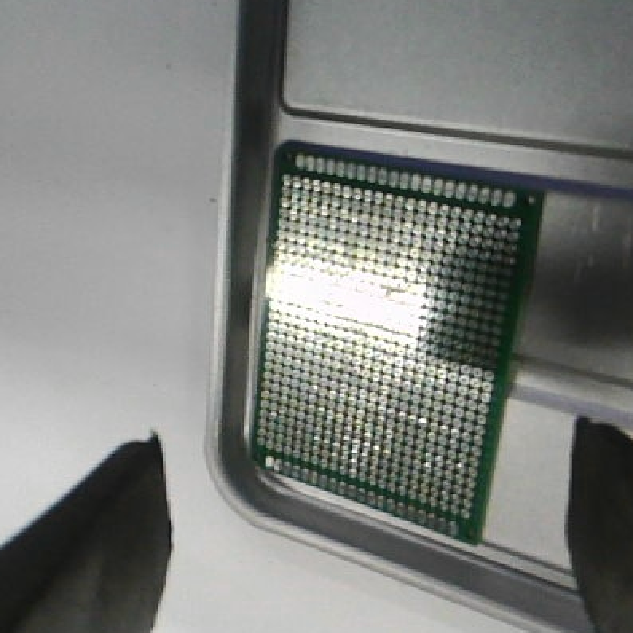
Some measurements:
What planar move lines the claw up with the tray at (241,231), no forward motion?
left 2.9 cm; up 1.6 cm
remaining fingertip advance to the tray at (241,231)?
7.7 cm
